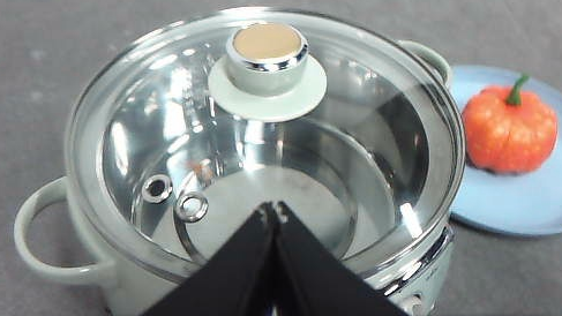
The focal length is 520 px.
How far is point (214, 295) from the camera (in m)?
0.09
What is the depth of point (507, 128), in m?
0.43
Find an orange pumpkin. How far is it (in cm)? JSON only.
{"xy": [509, 123], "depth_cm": 43.6}
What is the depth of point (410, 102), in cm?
35.8
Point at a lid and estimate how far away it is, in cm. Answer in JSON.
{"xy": [232, 110], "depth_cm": 29.1}
